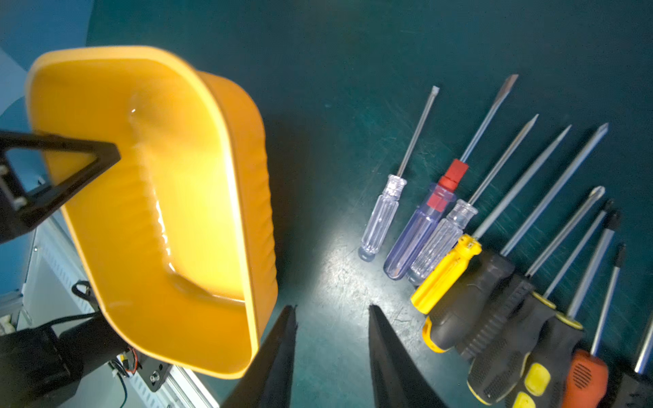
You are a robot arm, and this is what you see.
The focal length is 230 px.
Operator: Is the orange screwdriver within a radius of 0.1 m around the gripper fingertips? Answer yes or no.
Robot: no
